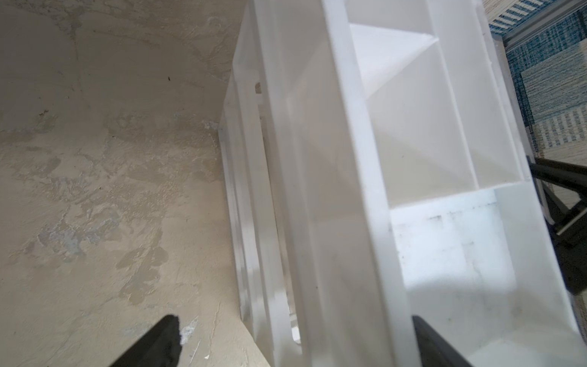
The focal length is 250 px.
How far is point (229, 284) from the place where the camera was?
30.1 centimetres

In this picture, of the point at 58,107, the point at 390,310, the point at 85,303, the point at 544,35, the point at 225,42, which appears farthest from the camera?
the point at 544,35

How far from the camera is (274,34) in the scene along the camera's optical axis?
0.389 feet

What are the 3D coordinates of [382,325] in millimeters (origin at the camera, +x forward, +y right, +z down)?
(74, 26, 39)

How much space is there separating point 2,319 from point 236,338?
0.21 meters

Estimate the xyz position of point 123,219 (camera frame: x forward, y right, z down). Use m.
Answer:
(0.277, -0.185, 0.037)

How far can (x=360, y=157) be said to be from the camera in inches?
3.09

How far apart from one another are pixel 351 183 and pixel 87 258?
0.30m

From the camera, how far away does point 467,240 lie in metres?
0.17

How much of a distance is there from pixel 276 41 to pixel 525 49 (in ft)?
2.75

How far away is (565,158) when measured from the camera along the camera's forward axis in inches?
23.13

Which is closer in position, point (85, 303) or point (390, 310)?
point (390, 310)

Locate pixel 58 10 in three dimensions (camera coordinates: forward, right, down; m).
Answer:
(0.296, -0.272, -0.188)

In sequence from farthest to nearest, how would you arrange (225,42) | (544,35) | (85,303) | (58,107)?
1. (544,35)
2. (225,42)
3. (58,107)
4. (85,303)

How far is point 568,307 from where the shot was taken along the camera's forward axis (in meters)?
0.17

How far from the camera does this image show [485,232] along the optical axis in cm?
18.1

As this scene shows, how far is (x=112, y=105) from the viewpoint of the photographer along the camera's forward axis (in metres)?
0.30

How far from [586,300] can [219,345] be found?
2.565 ft

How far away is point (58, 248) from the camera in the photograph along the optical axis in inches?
9.98

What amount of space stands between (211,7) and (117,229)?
30.4cm

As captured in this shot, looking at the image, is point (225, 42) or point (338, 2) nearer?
point (338, 2)

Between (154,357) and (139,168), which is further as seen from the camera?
(139,168)

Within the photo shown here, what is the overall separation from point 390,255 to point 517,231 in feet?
0.56
